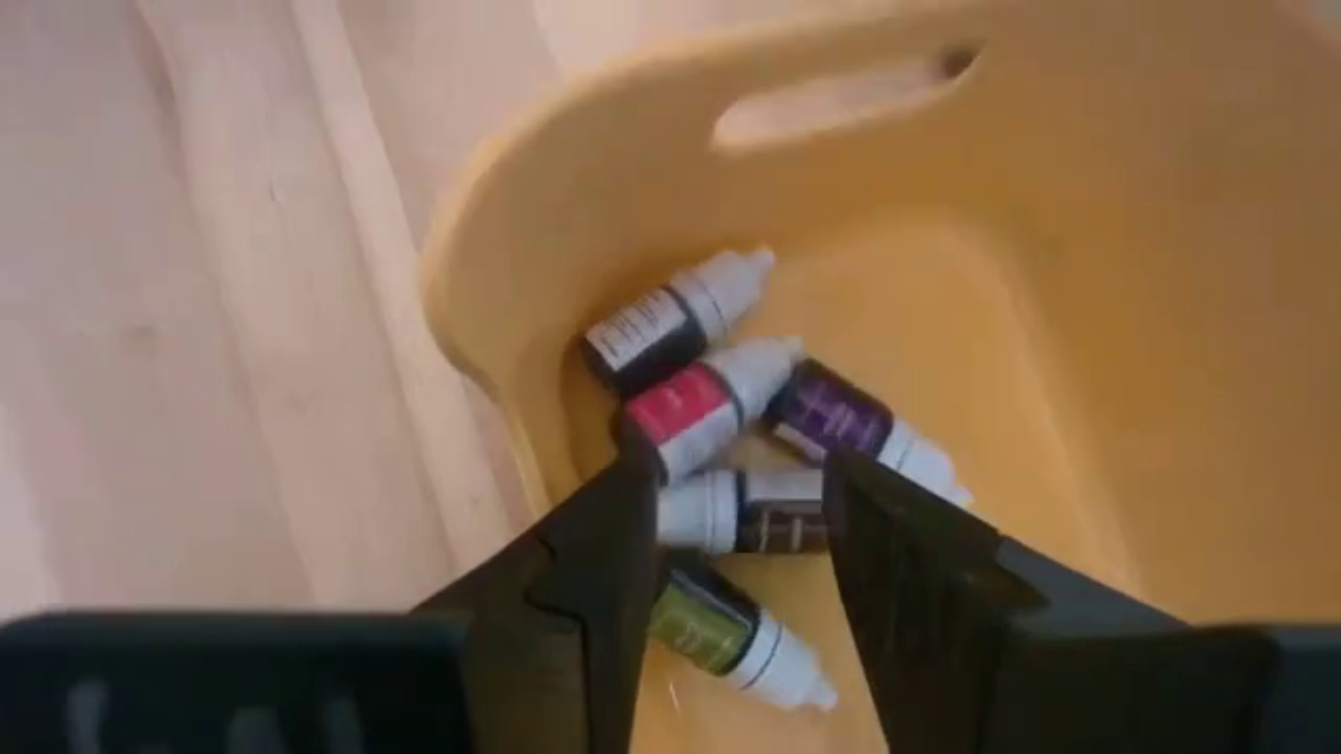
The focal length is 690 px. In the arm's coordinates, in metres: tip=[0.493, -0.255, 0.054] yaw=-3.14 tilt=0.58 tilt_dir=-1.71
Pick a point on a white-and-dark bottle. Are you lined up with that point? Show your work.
White-and-dark bottle: pixel (732, 509)
Going straight down, the gripper lands at: (702, 499)
Offset right in the picture ~ 0.006 m
Offset up in the picture ~ -0.002 m
Picture right, in the arm's axes = (cos(yaw), sin(yaw)) = (cos(-3.14), sin(-3.14)) = (-1.000, -0.002)
Picture up, in the arm's axes = (-sin(yaw), cos(yaw)) = (0.002, -1.000)
Move = offset right * picture right + offset up * picture up = 0.006 * (-1.000, -0.002) + (-0.002) * (0.002, -1.000) = (-0.006, 0.002) m
Goal = tip + move = (0.493, -0.255) + (-0.006, 0.002) = (0.487, -0.253) m
Length of the move = sqrt((-0.006)**2 + 0.002**2) = 0.006 m
Lined up (within 0.02 m)? 0.006 < 0.02, so yes
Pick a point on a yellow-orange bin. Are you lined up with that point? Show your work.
Yellow-orange bin: pixel (1090, 315)
Going straight down, the gripper lands at: (702, 499)
Offset right in the picture ~ 0.089 m
Offset up in the picture ~ 0.042 m
Picture right, in the arm's axes = (cos(yaw), sin(yaw)) = (cos(-3.14), sin(-3.14)) = (-1.000, -0.002)
Picture up, in the arm's axes = (-sin(yaw), cos(yaw)) = (0.002, -1.000)
Move = offset right * picture right + offset up * picture up = 0.089 * (-1.000, -0.002) + 0.042 * (0.002, -1.000) = (-0.089, -0.042) m
Goal = tip + move = (0.493, -0.255) + (-0.089, -0.042) = (0.404, -0.297) m
Length of the move = sqrt((-0.089)**2 + (-0.042)**2) = 0.098 m
Lined up (within 0.02 m)? 0.098 >= 0.02, so no
